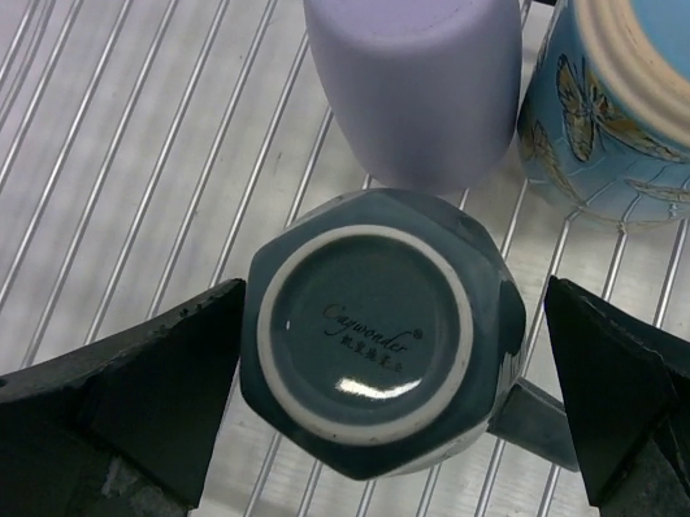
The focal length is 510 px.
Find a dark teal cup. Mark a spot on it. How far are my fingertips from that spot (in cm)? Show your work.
Where the fingertips would meet: at (392, 319), depth ≈ 14.8 cm
Dark teal cup: at (373, 348), depth ≈ 10.7 cm
Ahead = object depth - fingertip depth = 10.7 - 14.8 = -4.1 cm
Right of the fingertips ≈ -0.2 cm
Down from the fingertips ≈ 0.0 cm
Total distance = sqrt(ahead^2 + right^2 + down^2) = sqrt((-4.1)^2 + (-0.2)^2 + 0.0^2) = 4.1 cm
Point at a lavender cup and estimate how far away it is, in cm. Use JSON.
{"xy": [413, 43], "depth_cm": 12.3}
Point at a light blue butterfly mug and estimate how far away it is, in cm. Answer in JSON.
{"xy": [685, 63], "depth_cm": 10.7}
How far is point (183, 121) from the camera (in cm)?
28.6
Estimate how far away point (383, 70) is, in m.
0.129
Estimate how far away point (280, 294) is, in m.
0.110
